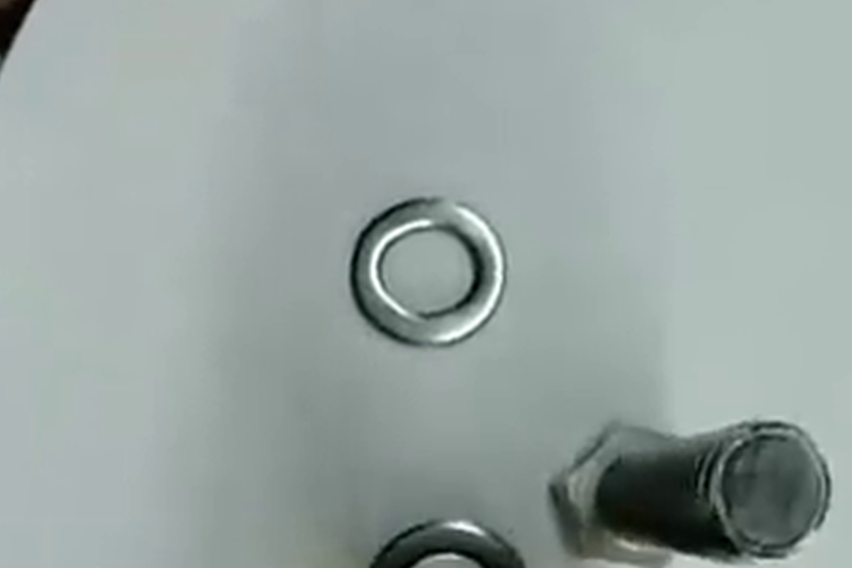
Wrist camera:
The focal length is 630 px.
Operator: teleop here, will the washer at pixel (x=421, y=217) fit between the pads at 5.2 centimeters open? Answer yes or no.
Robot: yes
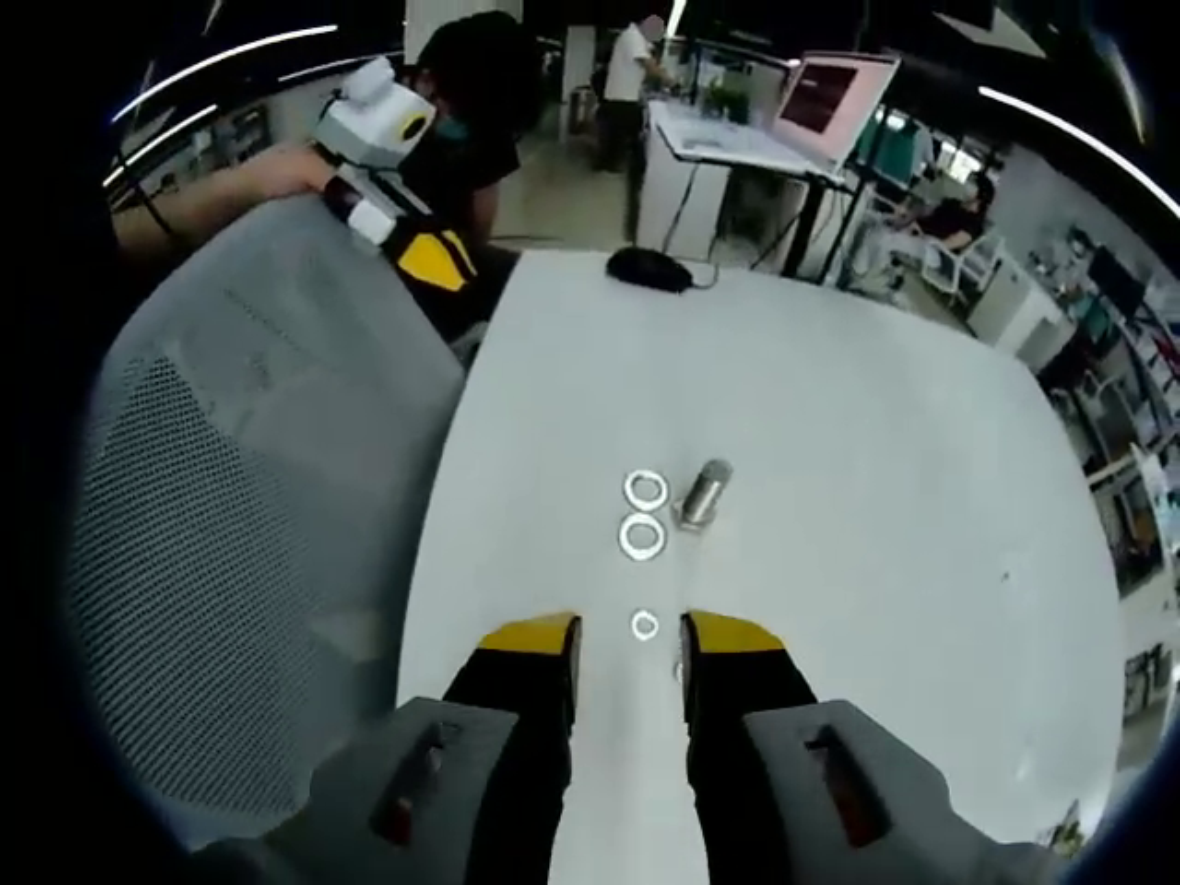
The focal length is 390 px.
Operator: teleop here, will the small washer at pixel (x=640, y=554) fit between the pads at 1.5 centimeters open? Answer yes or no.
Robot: no
